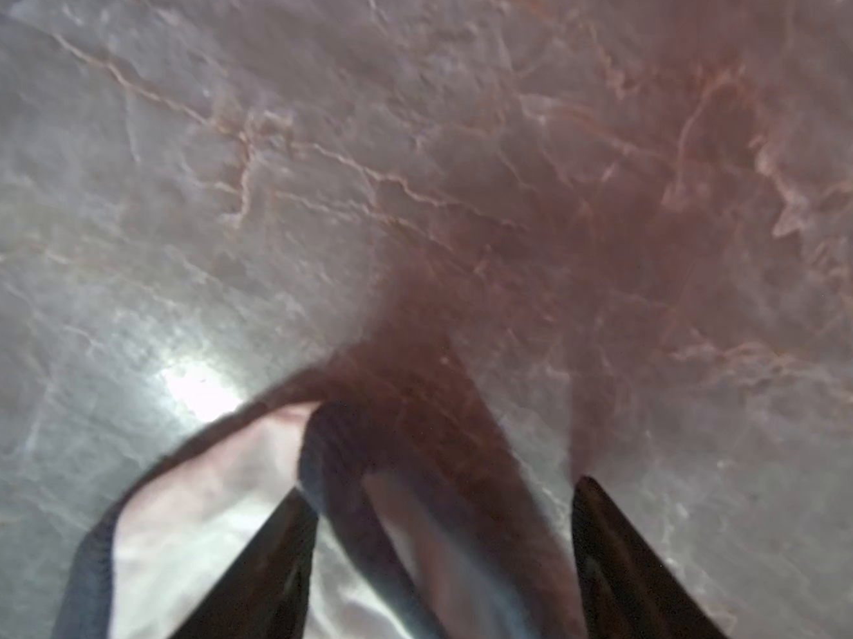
**Question:** What two moves in the plane perpendicular to the gripper's axis would put the TCP in line with the navy-edged strap at <329, 469>? No need to be exact.
**Answer:** 2 centimetres to the left, 1 centimetre up

